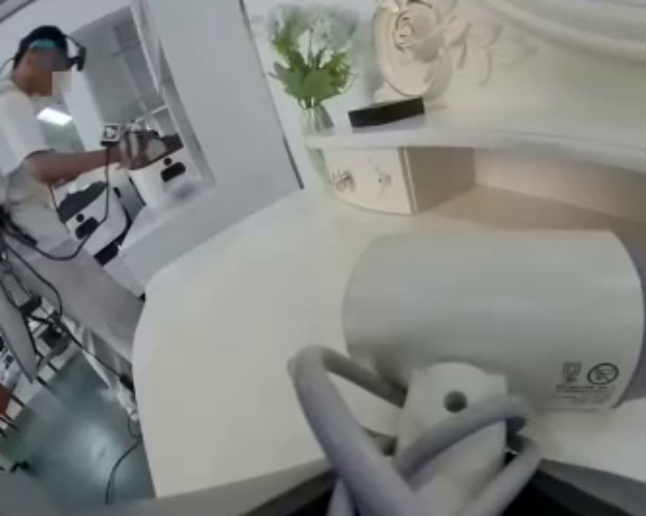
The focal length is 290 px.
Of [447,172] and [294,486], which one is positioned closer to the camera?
[294,486]

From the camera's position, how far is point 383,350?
0.095 m

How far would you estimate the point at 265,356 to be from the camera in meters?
0.208

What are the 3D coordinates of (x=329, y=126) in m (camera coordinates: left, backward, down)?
(-0.002, -0.455, -0.202)

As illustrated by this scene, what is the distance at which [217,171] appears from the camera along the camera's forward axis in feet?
3.103

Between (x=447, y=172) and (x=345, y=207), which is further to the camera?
(x=345, y=207)

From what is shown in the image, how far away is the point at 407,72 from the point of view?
0.334 metres

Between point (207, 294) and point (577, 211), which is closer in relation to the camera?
point (577, 211)

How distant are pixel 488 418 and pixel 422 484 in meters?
0.027

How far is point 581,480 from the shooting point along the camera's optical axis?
42 mm

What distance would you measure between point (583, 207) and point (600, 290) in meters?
0.224

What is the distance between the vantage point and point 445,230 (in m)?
0.256

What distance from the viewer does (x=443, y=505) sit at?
2.19 inches

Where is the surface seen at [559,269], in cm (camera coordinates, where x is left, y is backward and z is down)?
(-7.1, -6.9, 0.1)

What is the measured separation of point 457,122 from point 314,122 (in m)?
0.289

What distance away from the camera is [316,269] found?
0.284m

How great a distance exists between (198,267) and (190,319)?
0.134 metres

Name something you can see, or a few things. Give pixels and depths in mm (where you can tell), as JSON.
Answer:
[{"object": "white hair dryer", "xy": [499, 327], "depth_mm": 75}, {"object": "handle", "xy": [428, 503]}]
